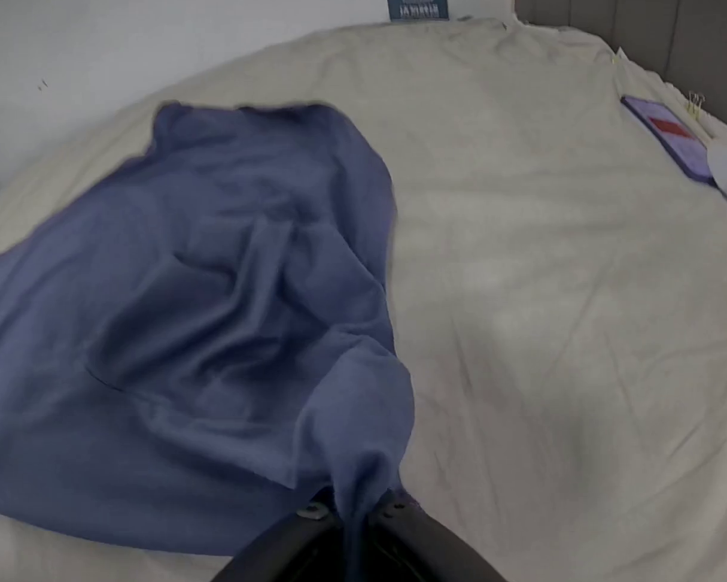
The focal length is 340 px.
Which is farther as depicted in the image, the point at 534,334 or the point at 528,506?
the point at 534,334

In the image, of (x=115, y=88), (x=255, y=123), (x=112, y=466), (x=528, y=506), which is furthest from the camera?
(x=115, y=88)

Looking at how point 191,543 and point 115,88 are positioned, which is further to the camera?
point 115,88

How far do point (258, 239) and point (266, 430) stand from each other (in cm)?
11.5

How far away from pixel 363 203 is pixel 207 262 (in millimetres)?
105

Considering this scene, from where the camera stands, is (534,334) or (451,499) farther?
(534,334)

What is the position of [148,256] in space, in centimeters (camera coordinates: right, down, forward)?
(-16.0, -3.1, 22.2)

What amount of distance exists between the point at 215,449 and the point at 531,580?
14.4 centimetres

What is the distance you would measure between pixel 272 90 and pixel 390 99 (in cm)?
20.2

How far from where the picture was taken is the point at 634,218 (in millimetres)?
190

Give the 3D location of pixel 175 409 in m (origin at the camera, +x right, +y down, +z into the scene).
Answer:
(-0.095, 0.057, 0.146)

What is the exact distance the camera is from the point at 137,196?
0.279 metres

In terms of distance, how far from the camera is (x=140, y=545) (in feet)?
0.360

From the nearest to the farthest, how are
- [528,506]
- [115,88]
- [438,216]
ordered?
[528,506], [438,216], [115,88]

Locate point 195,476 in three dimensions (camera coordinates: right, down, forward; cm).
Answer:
(-7.8, 8.3, 12.7)

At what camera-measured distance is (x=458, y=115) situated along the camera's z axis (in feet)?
0.965

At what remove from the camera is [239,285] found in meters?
0.184

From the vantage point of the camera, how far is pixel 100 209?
0.934 feet

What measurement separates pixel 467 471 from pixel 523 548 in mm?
41

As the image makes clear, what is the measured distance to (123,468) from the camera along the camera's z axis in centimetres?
12.9

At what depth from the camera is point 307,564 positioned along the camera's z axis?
0.058 m

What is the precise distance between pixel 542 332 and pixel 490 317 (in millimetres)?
27

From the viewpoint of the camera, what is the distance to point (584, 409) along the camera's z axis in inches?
4.94
